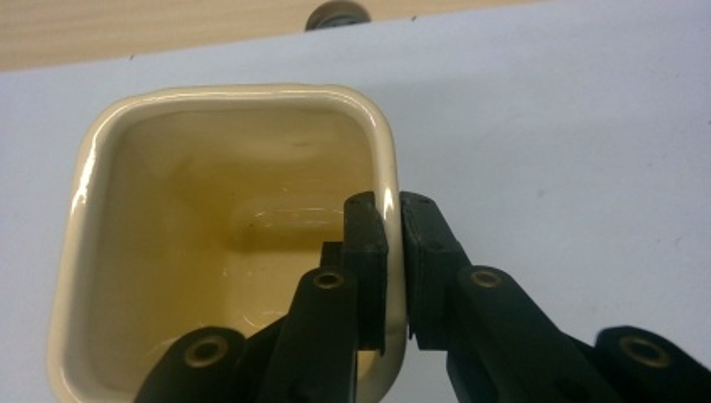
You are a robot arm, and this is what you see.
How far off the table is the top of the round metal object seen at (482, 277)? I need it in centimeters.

Roughly 12.7 centimetres.

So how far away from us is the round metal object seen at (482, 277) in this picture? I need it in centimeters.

Roughly 8.7 centimetres.

